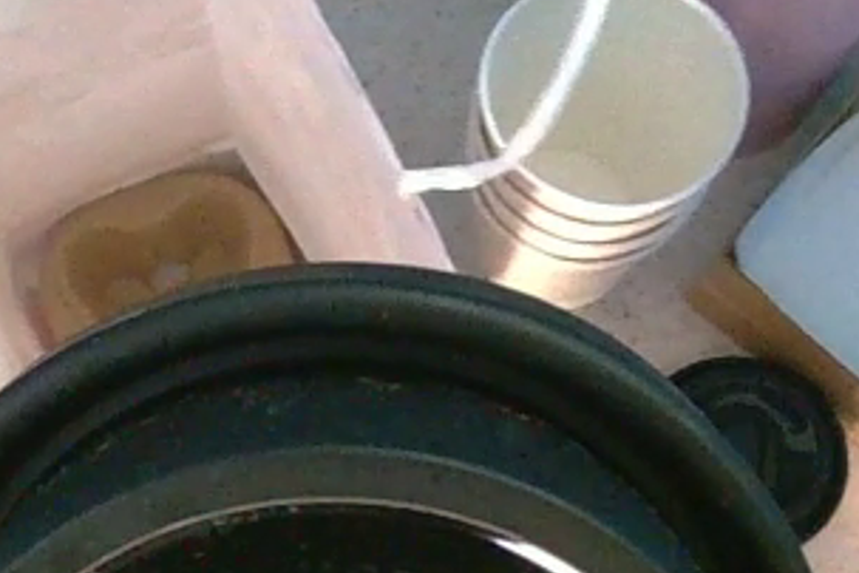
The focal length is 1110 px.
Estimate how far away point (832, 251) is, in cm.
47.6
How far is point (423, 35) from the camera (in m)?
0.55
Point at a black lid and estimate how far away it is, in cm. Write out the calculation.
Position in the image: (769, 409)
Opposite edges: (726, 359), (840, 500)
Apparent span = sqrt((840 - 726)**2 + (500 - 359)**2) = 181 px
Actual span ~ 7.4 cm
Depth = focal length * actual span / apparent span = 1110 * 7.4 / 181 = 45.4 cm
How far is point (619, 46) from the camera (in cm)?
38.8
